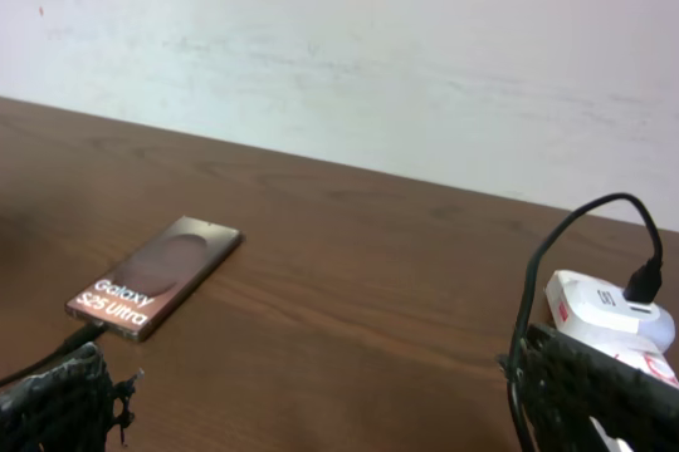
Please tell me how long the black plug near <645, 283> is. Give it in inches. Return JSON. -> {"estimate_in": 1.3}
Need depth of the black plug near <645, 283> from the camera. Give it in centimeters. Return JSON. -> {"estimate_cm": 28.9}
